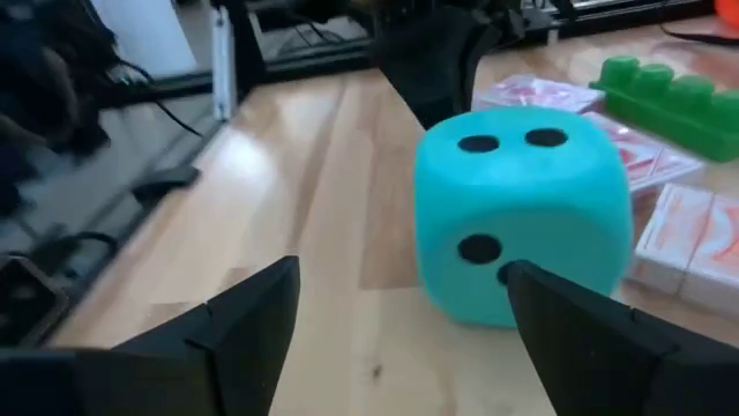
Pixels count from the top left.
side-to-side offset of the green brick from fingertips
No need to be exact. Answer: Right: 21 centimetres.
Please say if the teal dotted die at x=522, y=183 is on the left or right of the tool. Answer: Right.
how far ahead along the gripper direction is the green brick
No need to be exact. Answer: 18 centimetres.
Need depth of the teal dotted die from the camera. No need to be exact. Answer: 13 centimetres.
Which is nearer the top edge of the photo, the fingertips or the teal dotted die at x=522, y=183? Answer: The teal dotted die at x=522, y=183.
